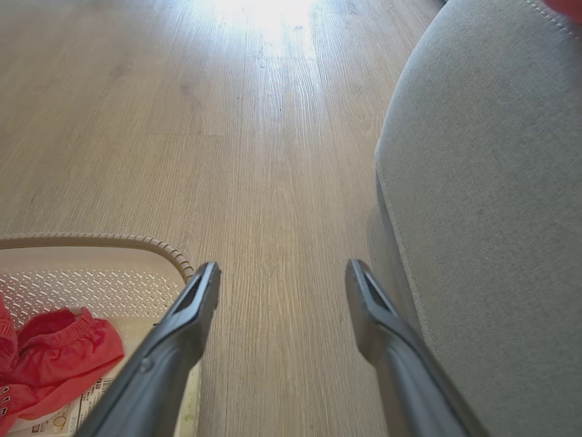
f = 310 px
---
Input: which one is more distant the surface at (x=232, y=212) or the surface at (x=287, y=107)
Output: the surface at (x=287, y=107)
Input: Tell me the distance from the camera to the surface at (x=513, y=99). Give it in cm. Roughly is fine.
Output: 20 cm
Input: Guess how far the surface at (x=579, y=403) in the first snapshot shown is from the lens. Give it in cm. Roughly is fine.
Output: 15 cm
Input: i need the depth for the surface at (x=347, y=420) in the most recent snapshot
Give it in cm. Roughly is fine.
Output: 34 cm
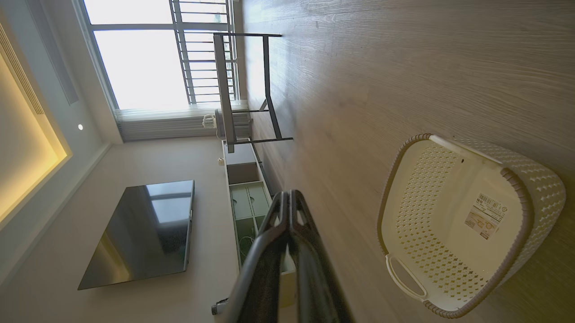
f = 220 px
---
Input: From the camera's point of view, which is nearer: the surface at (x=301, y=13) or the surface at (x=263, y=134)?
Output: the surface at (x=301, y=13)
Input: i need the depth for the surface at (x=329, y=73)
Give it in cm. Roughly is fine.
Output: 101 cm
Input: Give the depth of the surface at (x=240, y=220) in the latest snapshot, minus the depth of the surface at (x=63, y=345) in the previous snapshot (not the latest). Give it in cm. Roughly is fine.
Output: 134 cm
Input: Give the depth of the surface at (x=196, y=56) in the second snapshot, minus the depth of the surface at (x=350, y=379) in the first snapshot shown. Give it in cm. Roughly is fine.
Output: 300 cm
